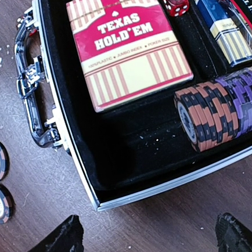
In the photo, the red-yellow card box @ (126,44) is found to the left of the gripper.
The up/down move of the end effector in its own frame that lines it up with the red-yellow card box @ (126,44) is 8.4 centimeters up.
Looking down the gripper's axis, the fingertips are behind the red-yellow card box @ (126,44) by 6.7 centimeters.
